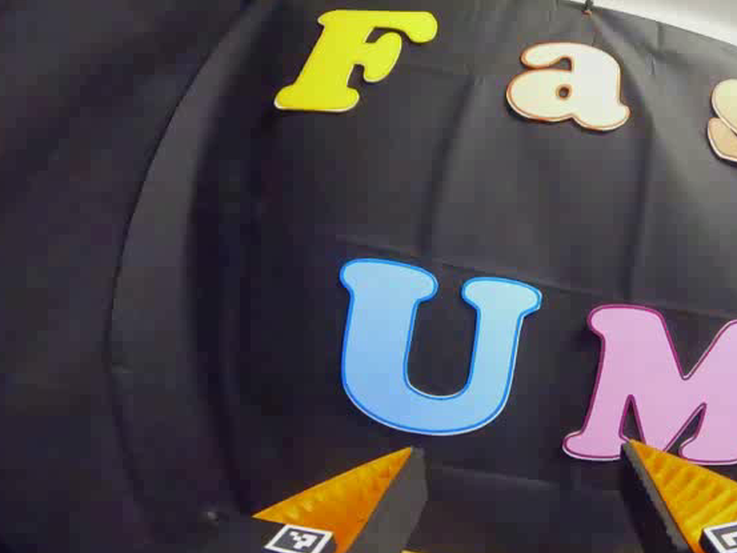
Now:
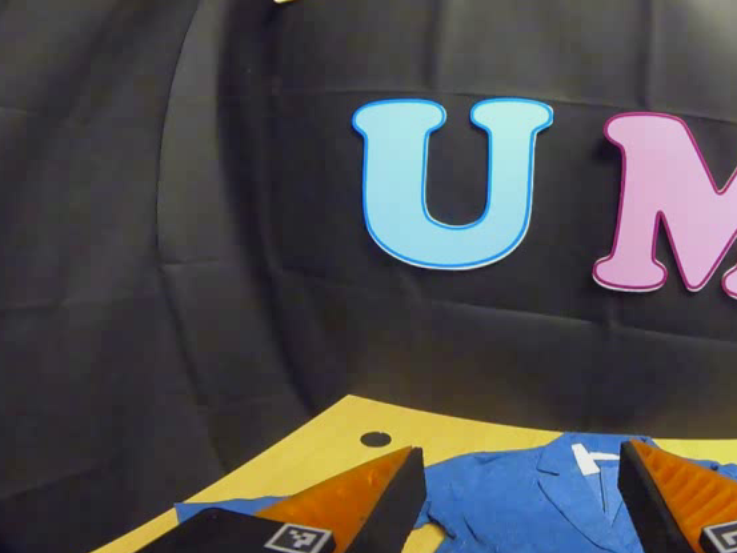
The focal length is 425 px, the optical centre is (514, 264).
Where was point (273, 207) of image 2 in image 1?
[239, 335]
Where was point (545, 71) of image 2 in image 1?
[539, 249]
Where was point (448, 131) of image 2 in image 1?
[438, 303]
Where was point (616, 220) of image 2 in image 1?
[589, 401]
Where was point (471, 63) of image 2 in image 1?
[468, 231]
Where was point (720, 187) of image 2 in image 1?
[686, 373]
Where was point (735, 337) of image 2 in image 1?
hidden
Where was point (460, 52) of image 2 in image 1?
[459, 216]
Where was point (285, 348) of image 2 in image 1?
[233, 474]
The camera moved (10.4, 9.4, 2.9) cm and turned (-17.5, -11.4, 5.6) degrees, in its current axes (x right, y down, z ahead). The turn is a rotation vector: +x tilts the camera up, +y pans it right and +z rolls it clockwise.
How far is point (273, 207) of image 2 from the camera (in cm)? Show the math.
In image 1: (239, 335)
Lens distortion: too large to triangulate
Estimated depth ≈ 68.3 cm
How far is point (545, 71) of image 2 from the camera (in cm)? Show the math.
In image 1: (539, 249)
Lens distortion: too large to triangulate
Estimated depth ≈ 54.9 cm
